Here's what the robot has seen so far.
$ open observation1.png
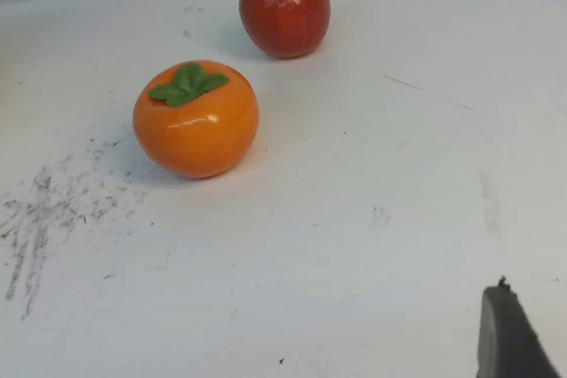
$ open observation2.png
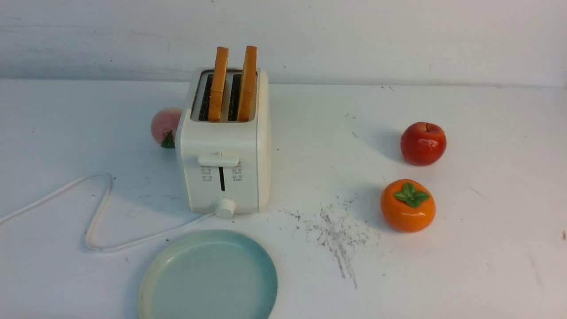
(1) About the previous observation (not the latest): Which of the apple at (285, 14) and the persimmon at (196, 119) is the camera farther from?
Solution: the apple
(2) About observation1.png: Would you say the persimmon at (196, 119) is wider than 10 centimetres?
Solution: no
